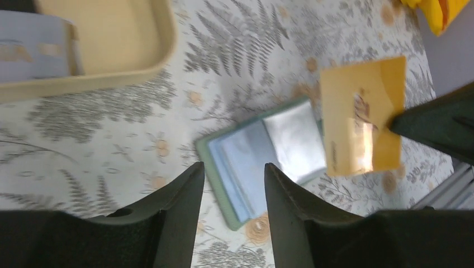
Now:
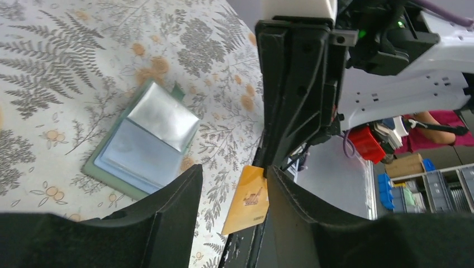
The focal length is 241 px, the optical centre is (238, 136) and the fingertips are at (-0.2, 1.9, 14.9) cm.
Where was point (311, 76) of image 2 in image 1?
out of view
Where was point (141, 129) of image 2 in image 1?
[268, 138]
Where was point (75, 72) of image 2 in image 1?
[247, 55]
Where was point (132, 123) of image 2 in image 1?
[263, 127]
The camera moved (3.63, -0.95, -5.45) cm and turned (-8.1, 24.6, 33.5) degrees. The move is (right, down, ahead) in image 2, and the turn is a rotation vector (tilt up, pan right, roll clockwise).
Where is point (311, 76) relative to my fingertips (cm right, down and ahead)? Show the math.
Match in image 1: out of view, so can't triangulate
Depth ≈ 18.2 cm
Right of the camera = (x - centre x) · depth / focal length = (311 - 238) · 18.2 / 241 = 5.5 cm
Down from the camera = (y - centre y) · depth / focal length = (76 - 136) · 18.2 / 241 = -4.5 cm
Offset = (right, down, depth) - fingertips = (5.5, -4.5, 18.2) - (-0.2, 1.9, 14.9) = (5.7, -6.4, 3.3) cm
Between the fingers? no
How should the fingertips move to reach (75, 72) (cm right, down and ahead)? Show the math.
Match in image 1: (247, 55)
Lens distortion: small
With the camera's turn undone = (247, 55) rotated by (8.1, -24.6, -33.5) degrees = (72, 47)
Parallax in y = 47 - 72 = -25 px
Pixels from centre = 47 - 136 = -89 px
Depth = (focal length · move down - pixels from centre · move ahead) / parallax = (241 · (-0.95) - (-89) · (-5.45)) / (-25) = (-228.95 - 485.05) / (-25) = -714 / (-25) = 28.6 cm
Right of the camera ≈ -19.5 cm
Down from the camera ≈ -7.7 cm
Offset = (right, down, depth) - fingertips = (-19.5, -7.7, 28.6) - (-0.2, 1.9, 14.9) = (-19.3, -9.6, 13.7) cm
Between the fingers? no
